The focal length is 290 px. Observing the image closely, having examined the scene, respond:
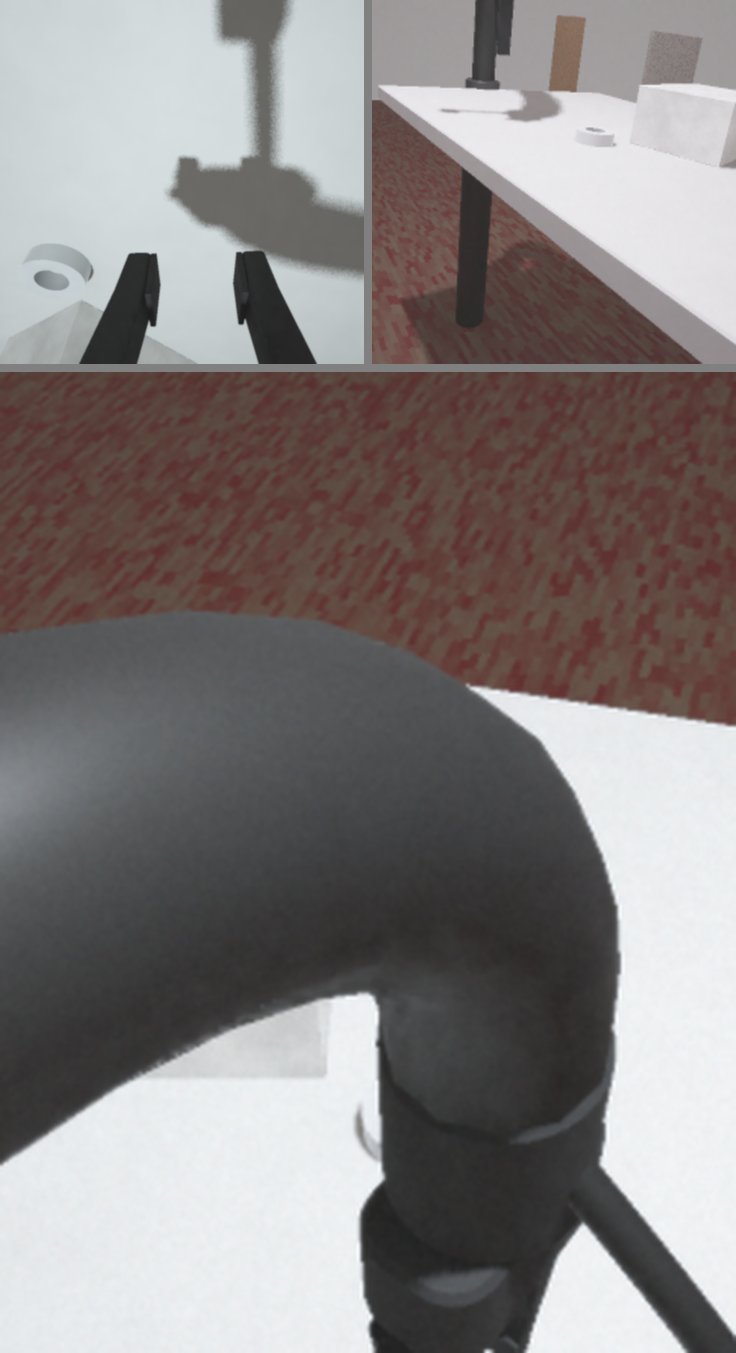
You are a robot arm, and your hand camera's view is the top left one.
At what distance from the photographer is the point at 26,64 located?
18.4 cm

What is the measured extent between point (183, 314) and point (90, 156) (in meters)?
0.23

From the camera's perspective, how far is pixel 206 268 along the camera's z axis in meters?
0.29

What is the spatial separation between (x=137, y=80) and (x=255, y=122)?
0.08m

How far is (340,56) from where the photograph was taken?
6.66 inches

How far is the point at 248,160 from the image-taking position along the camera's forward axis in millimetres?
216

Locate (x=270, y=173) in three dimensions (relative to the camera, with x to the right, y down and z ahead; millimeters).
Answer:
(69, -7, 222)

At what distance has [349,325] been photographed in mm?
355

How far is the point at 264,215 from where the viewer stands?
24.8cm

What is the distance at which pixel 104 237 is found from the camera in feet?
0.90

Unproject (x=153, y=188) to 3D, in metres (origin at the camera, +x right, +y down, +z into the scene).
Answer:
(-0.023, 0.006, 0.237)

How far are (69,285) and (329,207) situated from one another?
0.25 meters

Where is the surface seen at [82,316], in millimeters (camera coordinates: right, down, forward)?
(-108, 148, 327)

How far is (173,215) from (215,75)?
123 mm

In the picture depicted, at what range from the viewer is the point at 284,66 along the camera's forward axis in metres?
0.17

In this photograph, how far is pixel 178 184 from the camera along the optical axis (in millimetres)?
233

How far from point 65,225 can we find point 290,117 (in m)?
0.21

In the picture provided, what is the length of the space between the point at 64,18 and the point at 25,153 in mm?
102
